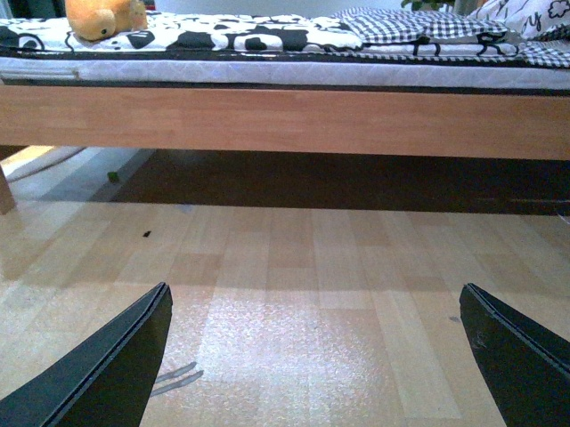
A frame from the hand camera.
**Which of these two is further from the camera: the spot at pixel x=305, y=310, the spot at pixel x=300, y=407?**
The spot at pixel x=305, y=310

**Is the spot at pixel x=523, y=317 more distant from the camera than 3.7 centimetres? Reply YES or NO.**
YES

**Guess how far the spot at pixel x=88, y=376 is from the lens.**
6.6 centimetres

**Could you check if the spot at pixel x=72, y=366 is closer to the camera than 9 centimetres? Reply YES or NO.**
YES

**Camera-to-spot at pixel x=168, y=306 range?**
10.0 centimetres

